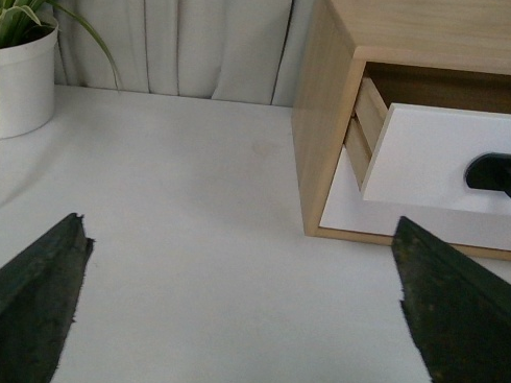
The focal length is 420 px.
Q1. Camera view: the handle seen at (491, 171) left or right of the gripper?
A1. right

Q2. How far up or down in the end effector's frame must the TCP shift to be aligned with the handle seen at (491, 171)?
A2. down by 0.082 m

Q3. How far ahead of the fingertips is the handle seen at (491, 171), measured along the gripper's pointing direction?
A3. 0.153 m

